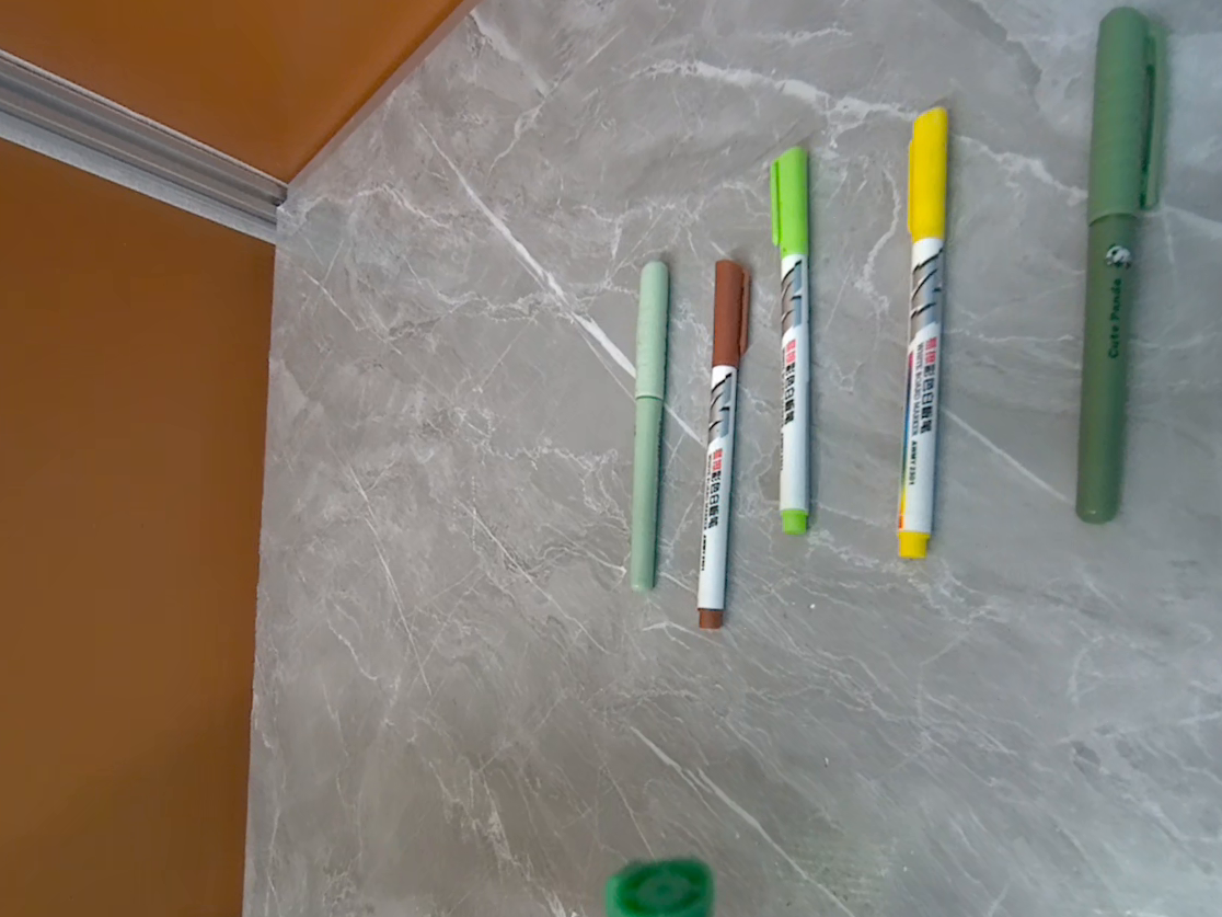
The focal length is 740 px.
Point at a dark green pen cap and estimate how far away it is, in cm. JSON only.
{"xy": [1132, 39], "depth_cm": 21.2}
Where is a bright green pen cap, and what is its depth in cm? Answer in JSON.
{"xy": [790, 172], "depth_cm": 28.9}
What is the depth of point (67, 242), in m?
0.59
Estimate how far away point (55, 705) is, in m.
0.57
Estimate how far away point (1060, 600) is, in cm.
22.1
